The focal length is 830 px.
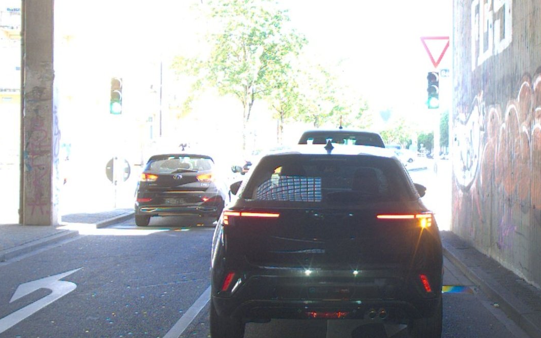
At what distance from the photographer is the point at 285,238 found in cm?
583

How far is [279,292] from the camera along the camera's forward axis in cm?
582

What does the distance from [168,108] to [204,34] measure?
7271mm

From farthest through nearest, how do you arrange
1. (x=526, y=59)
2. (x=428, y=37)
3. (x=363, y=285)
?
(x=428, y=37)
(x=526, y=59)
(x=363, y=285)

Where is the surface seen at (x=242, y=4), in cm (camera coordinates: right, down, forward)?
(-175, -1005, 5349)

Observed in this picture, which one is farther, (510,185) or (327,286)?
(510,185)

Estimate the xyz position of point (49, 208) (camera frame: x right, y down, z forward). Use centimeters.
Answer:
(-386, 65, 1513)

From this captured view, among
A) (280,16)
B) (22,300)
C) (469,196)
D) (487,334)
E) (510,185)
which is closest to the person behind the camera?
(487,334)

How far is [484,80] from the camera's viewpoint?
11694 millimetres

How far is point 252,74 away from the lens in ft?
173

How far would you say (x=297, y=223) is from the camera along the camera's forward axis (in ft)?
19.2

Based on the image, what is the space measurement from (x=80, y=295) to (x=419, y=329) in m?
4.10

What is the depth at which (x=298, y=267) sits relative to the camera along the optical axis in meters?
5.76

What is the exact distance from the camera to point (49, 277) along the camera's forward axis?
991cm

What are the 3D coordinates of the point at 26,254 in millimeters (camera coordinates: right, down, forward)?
(-3362, 1128, 12015)

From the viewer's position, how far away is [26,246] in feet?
40.5

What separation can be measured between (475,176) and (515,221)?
269 cm

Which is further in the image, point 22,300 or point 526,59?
point 526,59

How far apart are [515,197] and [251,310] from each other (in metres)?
5.02

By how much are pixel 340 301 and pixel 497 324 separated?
6.81 feet

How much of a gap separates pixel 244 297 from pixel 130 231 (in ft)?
31.9

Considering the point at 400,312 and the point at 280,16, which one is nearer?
the point at 400,312

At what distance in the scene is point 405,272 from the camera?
18.9 feet
